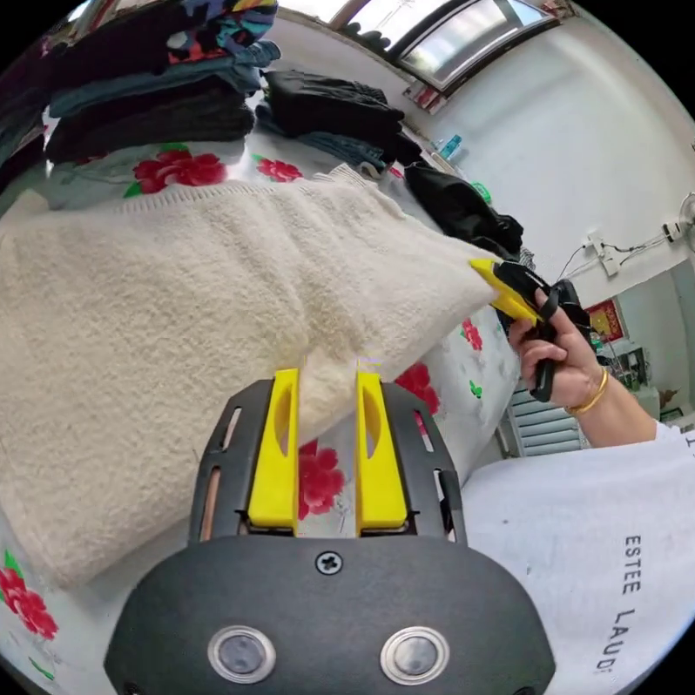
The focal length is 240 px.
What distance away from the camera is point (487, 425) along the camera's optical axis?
0.415 meters

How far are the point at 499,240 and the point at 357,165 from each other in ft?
1.520

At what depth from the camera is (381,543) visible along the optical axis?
46mm

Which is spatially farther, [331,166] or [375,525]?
[331,166]

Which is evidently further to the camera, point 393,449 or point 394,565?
point 393,449

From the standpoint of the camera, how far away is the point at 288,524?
55 mm

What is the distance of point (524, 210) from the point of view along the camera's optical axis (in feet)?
4.210

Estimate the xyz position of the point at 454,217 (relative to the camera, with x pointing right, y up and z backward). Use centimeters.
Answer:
(29.3, 36.2, -59.4)

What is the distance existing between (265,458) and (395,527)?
47 millimetres

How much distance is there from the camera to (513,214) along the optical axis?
1.341 metres

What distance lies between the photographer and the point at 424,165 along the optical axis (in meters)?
0.603

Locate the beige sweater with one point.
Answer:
(176,323)

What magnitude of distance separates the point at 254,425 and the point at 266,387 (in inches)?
0.87

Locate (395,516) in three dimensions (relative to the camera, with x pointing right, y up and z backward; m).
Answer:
(0.014, -0.048, -0.058)

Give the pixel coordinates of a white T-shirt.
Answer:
[611,541]

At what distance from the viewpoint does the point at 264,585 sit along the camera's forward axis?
0.112 feet

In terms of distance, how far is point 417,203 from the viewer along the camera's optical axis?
61.4 centimetres

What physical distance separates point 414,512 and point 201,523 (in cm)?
6.2

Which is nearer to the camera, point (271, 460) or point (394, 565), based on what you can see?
point (394, 565)
